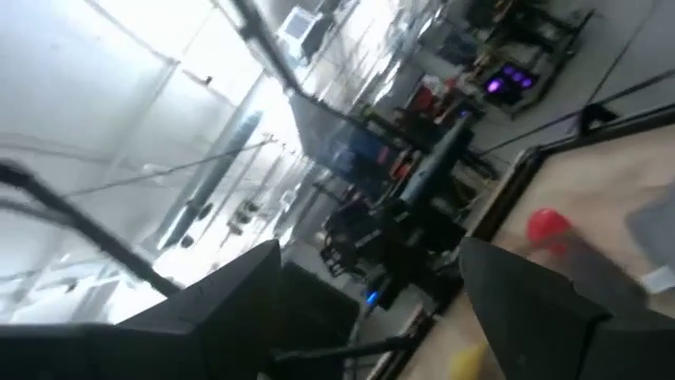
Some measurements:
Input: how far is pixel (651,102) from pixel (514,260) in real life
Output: 280 centimetres
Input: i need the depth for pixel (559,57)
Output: 392 centimetres
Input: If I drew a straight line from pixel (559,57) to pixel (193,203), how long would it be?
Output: 456 centimetres
